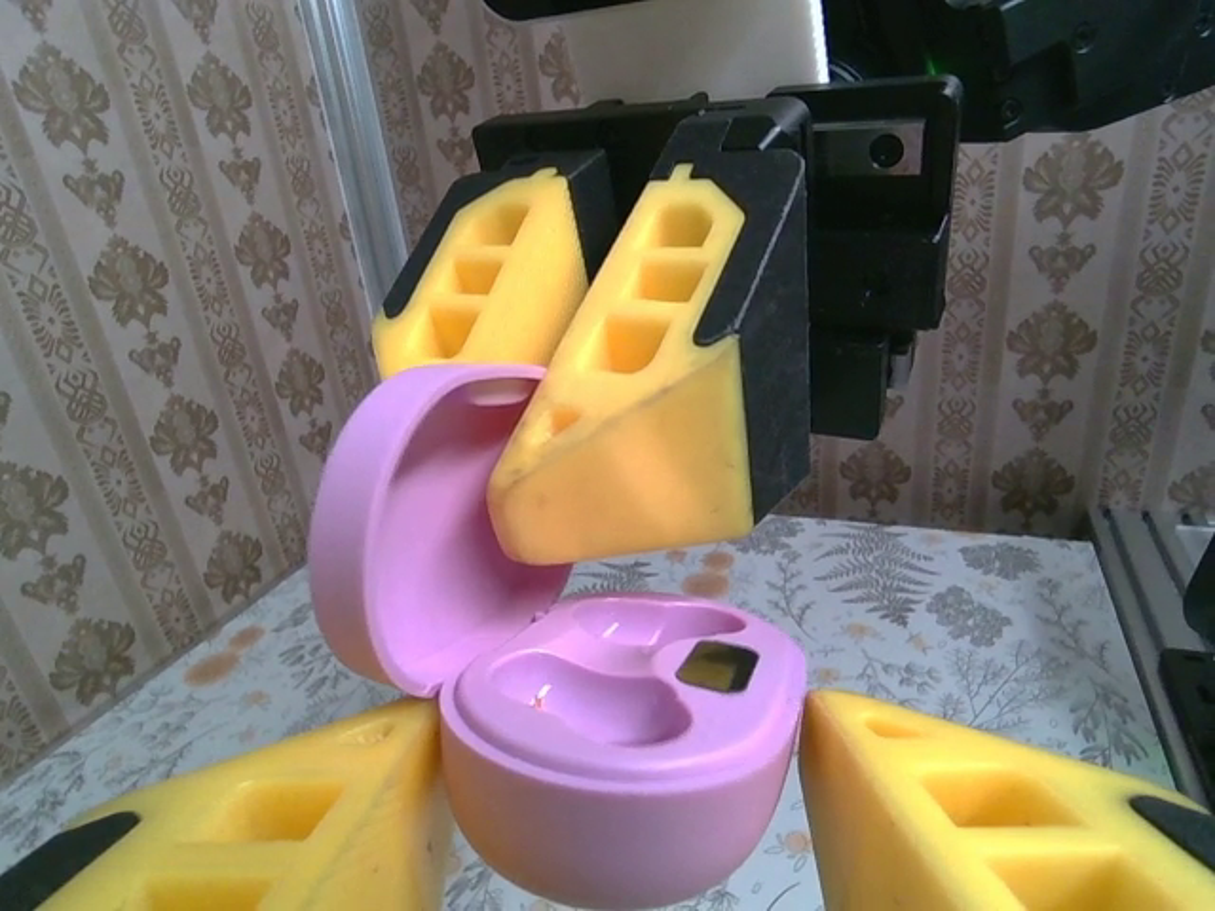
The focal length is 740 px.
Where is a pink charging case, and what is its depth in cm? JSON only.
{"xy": [621, 725], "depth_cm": 8.2}
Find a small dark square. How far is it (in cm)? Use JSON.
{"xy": [714, 665], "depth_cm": 8.7}
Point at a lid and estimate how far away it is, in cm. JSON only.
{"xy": [420, 593], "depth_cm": 9.1}
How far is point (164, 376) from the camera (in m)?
0.631
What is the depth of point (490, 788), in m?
0.071
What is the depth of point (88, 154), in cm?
56.2
